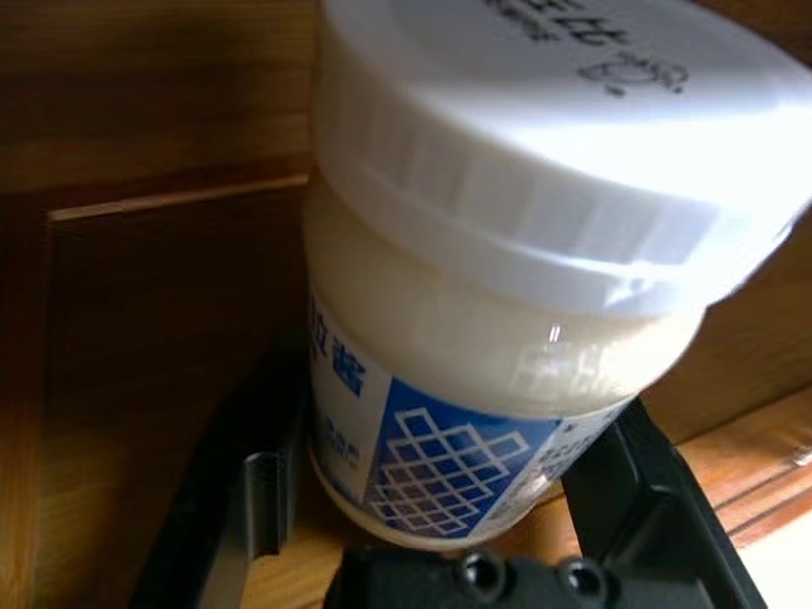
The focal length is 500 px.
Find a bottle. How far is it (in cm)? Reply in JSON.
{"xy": [553, 176], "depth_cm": 4.3}
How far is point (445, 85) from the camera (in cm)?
4.5
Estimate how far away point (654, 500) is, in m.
0.07
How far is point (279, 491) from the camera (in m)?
0.07
